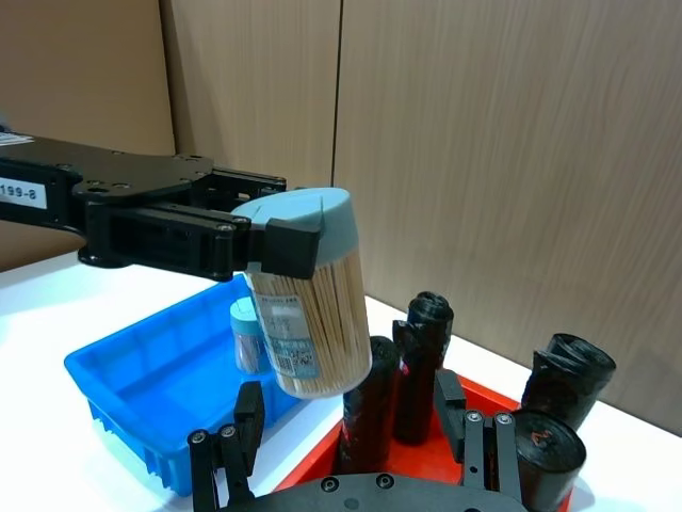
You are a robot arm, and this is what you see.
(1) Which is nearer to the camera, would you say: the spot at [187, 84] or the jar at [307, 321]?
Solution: The jar at [307, 321] is closer to the camera.
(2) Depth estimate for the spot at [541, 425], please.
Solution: Estimated at 24.9 centimeters.
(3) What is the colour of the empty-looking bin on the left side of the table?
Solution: The bin on the left is blue.
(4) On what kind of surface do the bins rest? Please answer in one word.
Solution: Table
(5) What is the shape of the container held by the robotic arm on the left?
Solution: The container is cylindrical.
